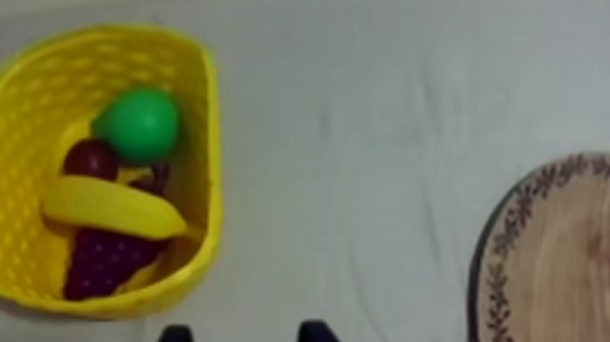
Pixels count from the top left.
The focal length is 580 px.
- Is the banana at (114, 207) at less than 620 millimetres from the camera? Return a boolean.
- true
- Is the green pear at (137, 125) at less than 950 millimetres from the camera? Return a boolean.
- true
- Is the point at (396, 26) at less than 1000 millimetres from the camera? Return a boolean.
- true
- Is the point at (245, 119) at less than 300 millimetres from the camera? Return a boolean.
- false
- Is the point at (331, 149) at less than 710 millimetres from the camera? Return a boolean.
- true
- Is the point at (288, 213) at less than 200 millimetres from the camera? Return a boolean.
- false
